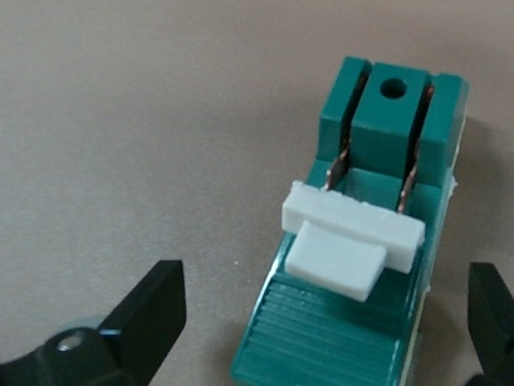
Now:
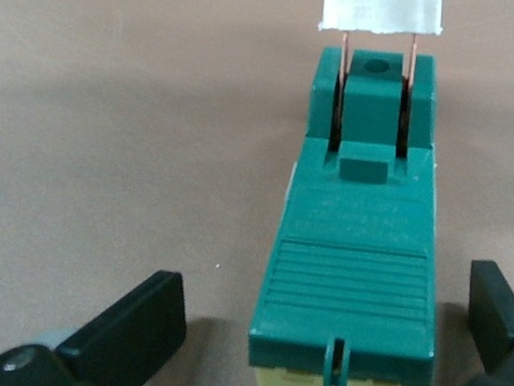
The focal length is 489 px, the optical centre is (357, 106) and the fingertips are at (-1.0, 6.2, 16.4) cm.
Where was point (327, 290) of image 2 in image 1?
[302, 340]
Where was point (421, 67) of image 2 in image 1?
[444, 91]
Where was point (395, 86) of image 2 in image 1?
[405, 121]
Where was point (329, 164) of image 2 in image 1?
[333, 190]
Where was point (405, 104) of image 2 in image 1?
[419, 132]
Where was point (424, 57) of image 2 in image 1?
[450, 76]
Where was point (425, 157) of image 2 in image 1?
[429, 194]
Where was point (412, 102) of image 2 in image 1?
[420, 141]
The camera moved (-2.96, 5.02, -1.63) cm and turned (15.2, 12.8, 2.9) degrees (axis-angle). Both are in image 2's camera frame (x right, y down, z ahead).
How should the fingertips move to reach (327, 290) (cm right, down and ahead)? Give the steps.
In image 1: (302, 340)
Lens distortion: small
Without the rotation = (302, 340) rotated by (-15.2, -12.8, -2.9) degrees = (182, 555)
Disparity in y = 555 − 290 = 265 px
Pixels from centre = 555 − 106 = 449 px
Depth = (focal length × move down − pixels from centre × move ahead) ÷ disparity = (489 × 5.02 − 449 × (-1.63)) ÷ 265 = (2454.78 − (-731.87)) ÷ 265 = 3186.65 ÷ 265 = 12.0 cm
Right of the camera = (x − centre x) × depth ÷ focal length = (327 − 357) × 12.0 ÷ 489 = -0.7 cm
Down from the camera = (y − centre y) × depth ÷ focal length = (290 − 106) × 12.0 ÷ 489 = 4.5 cm
Offset = (right, down, depth) − fingertips = (-0.7, 4.5, 12.0) − (-1.0, 6.2, 16.4) = (0.3, -1.7, -4.4) cm
Would closing now pinch that exact spot? no
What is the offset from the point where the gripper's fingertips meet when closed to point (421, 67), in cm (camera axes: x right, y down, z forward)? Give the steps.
In image 1: (444, 91)
Lens distortion: small
Without the rotation = (444, 91) rotated by (-15.2, -12.8, -2.9) degrees = (337, 221)
Disparity in y = 221 − 67 = 154 px
Pixels from centre = 221 − 106 = 115 px
Depth = (focal length × move down − pixels from centre × move ahead) ÷ disparity = (489 × 5.02 − 115 × (-1.63)) ÷ 154 = (2454.78 − (-187.45)) ÷ 154 = 2642.23 ÷ 154 = 17.2 cm
Right of the camera = (x − centre x) × depth ÷ focal length = (421 − 357) × 17.2 ÷ 489 = 2.3 cm
Down from the camera = (y − centre y) × depth ÷ focal length = (67 − 106) × 17.2 ÷ 489 = -1.4 cm
Offset = (right, down, depth) − fingertips = (2.3, -1.4, 17.2) − (-1.0, 6.2, 16.4) = (3.3, -7.6, 0.8) cm
Would closing now pinch that exact spot? no
